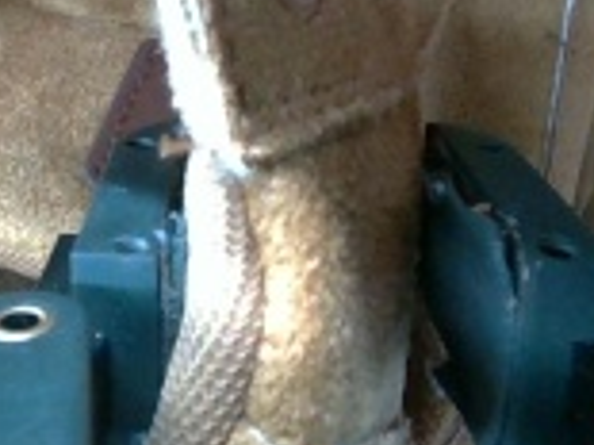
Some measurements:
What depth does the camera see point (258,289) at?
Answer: Somewhere near 7.5 centimetres.
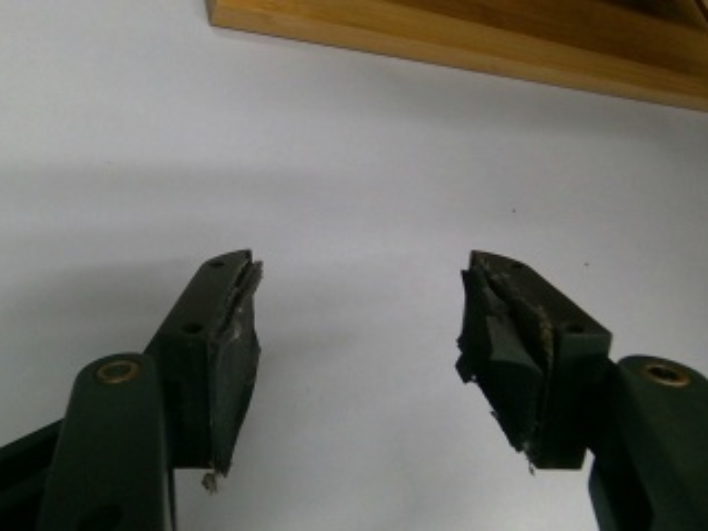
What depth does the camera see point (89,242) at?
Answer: Somewhere near 12.4 centimetres.
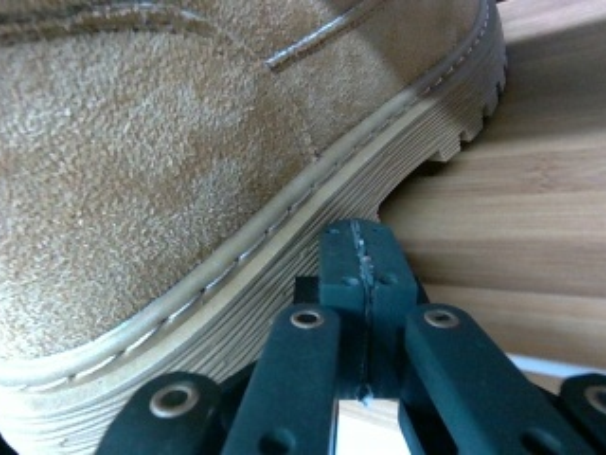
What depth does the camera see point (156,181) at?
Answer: Somewhere near 7.6 centimetres.
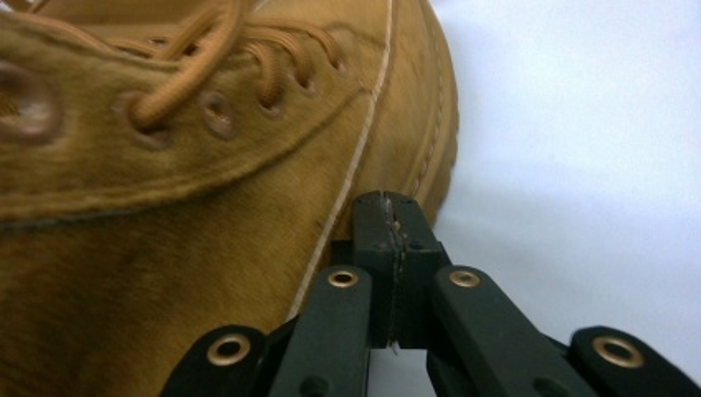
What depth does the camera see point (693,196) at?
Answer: Somewhere near 13.6 centimetres.
